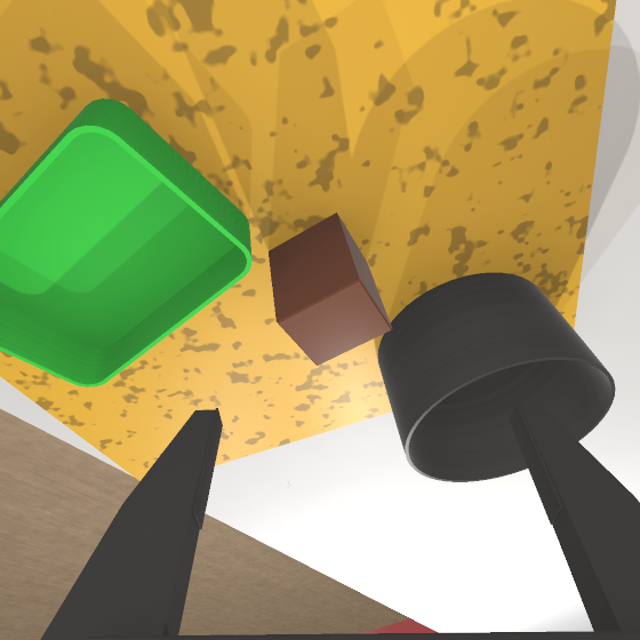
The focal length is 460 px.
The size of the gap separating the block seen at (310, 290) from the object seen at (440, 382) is 3.4 cm.
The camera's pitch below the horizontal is 46 degrees.
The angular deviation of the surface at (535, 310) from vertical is 1 degree.
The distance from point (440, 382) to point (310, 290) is 6.7 cm.
